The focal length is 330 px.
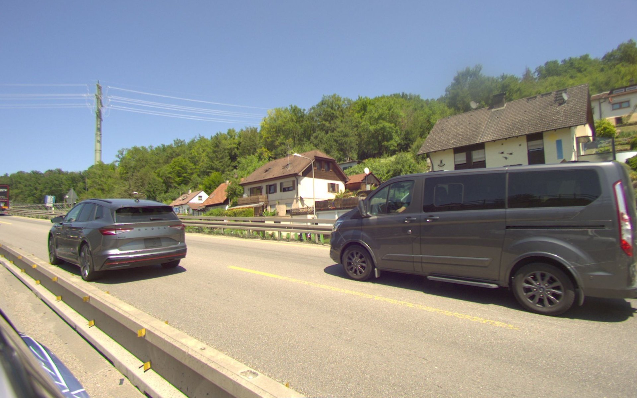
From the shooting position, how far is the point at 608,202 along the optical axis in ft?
12.7

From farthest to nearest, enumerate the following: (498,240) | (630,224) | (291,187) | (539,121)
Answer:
(291,187)
(539,121)
(498,240)
(630,224)

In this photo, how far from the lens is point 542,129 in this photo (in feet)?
91.9

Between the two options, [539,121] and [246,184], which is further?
[246,184]

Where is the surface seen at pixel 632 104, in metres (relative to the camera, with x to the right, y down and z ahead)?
(43.91, -12.45, 45.52)

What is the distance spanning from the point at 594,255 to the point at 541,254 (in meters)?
0.52

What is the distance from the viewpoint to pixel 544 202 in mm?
4259

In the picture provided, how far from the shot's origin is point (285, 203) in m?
42.3

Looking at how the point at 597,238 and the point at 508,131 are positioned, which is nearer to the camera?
the point at 597,238

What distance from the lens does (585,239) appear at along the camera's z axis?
400 cm

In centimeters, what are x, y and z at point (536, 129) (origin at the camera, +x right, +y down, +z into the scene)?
(1917, -568, 2841)

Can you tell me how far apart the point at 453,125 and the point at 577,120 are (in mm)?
11998

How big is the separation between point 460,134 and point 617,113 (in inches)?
1192

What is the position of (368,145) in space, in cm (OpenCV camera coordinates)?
(1317, -1232, 7932)

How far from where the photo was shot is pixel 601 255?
3.91 meters

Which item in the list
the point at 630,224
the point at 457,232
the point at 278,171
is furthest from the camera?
the point at 278,171

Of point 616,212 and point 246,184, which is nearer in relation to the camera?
point 616,212

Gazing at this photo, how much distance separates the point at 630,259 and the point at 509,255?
1.20m

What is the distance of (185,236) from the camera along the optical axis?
5420 mm

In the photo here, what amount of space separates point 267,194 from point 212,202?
59.9ft

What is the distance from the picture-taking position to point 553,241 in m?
4.19

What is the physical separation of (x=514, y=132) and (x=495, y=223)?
99.7ft

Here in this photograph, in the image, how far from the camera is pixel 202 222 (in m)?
5.67
